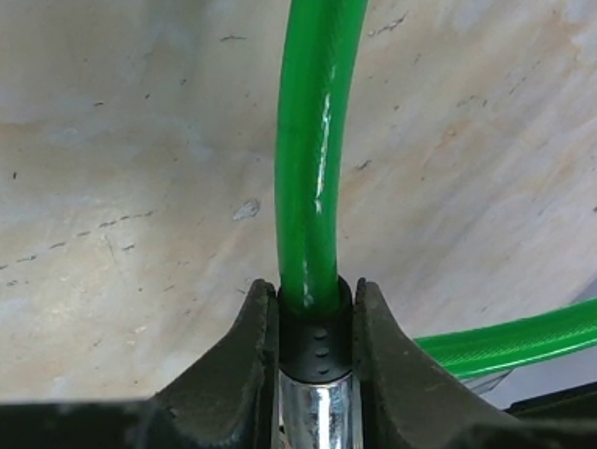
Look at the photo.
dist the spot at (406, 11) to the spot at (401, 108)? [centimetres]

Roughly 3.7 centimetres.

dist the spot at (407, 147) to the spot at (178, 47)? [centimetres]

Roughly 10.4 centimetres.

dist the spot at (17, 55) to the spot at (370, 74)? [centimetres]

Roughly 9.1 centimetres.

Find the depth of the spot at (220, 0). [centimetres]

It's 12.0 centimetres away.

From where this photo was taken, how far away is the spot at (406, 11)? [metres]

I'd estimate 0.154 metres.

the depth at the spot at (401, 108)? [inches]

About 7.3 inches.

